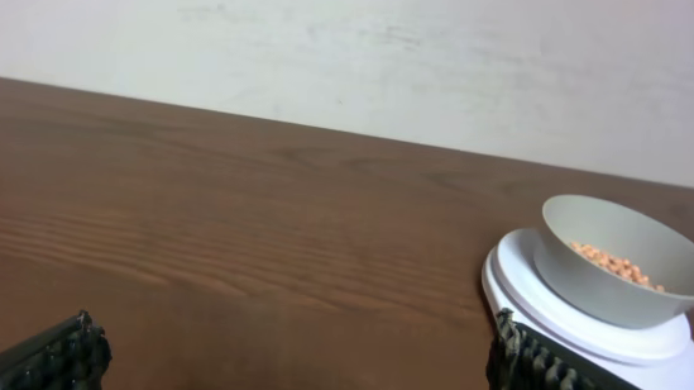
Tell me the distance between the camera and the scale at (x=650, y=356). I need it in cm. A rough figure will do. Format: JSON
=> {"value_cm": 28}
What's the remaining forward stroke to the bowl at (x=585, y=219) (cm)? A rough figure will do. Format: JSON
=> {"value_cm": 24}
Before grasping, in my camera's picture, do I need to go up or down to point straight at the scale? Format: JSON
=> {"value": "down"}
